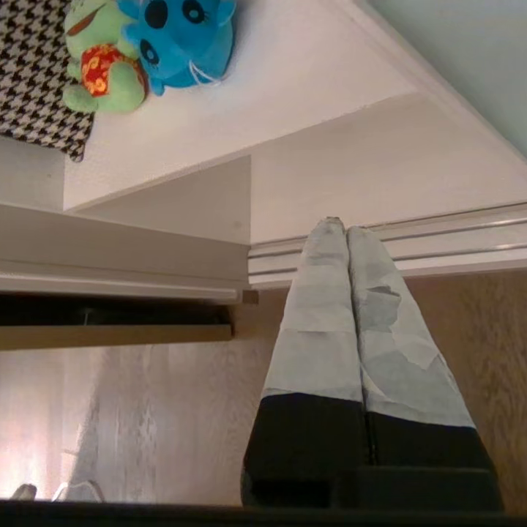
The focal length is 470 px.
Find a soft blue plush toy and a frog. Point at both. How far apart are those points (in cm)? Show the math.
Soft blue plush toy: at (178, 31), depth: about 50.3 cm
Frog: at (110, 90), depth: about 62.2 cm
Gap across the image: about 12.3 cm
Depth gap = 62.2 - 50.3 = 11.9 cm
Straight-line distance = sqrt(gap across the image^2 + depth gap^2) = sqrt(12.3^2 + 11.9^2) = 17.1 cm
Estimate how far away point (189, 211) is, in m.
1.015
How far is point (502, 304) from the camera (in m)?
0.867
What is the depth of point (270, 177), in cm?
114.1
